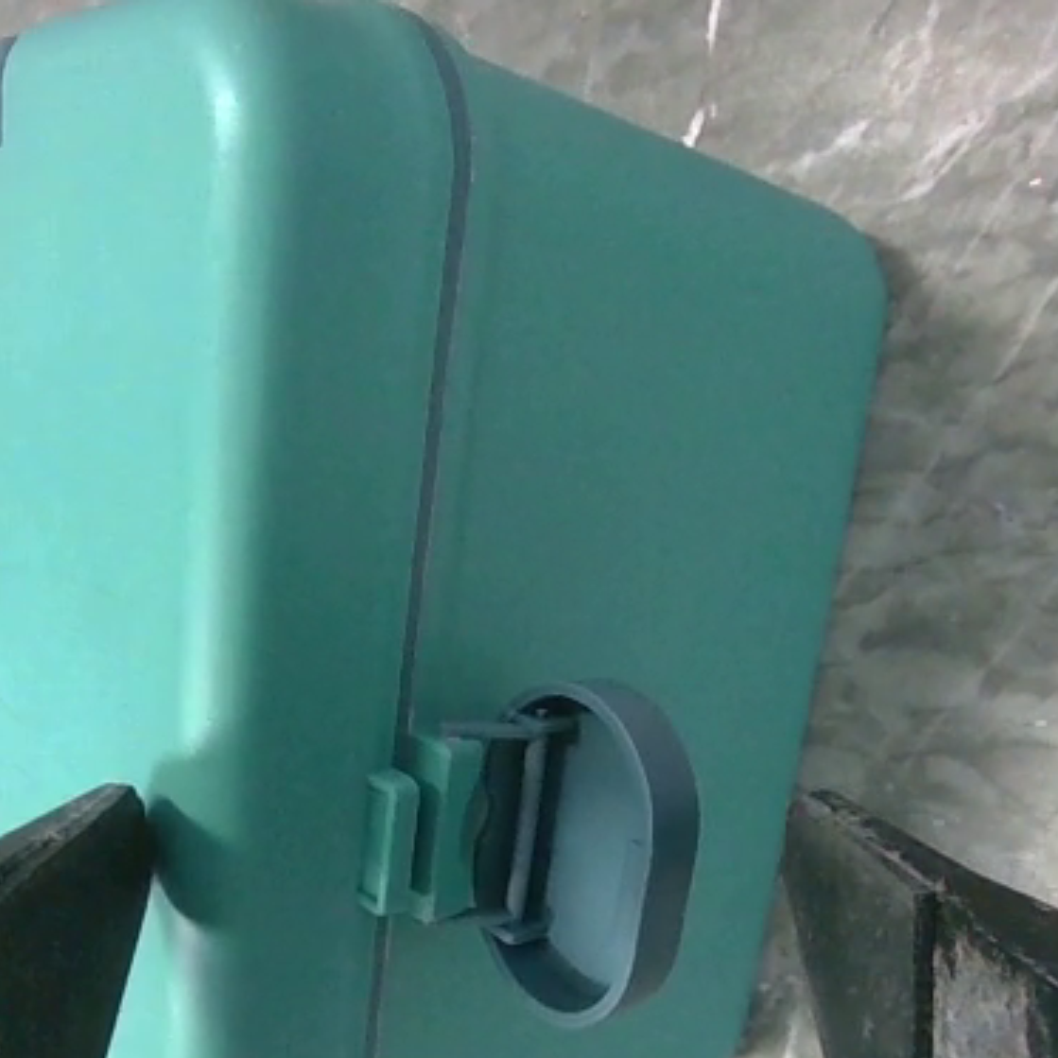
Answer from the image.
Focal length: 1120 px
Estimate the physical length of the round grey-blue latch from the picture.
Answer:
4.8 cm
